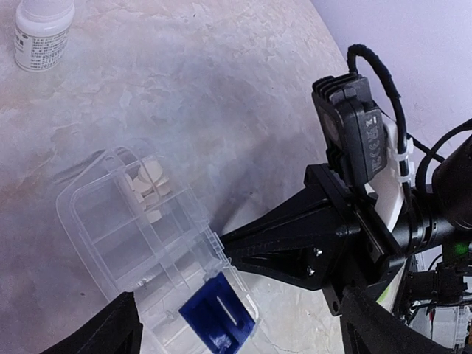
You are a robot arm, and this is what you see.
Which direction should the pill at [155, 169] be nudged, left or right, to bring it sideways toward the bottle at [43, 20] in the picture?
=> left
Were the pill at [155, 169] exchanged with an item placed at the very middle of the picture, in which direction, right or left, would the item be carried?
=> left
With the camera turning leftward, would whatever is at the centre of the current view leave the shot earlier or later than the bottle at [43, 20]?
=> earlier
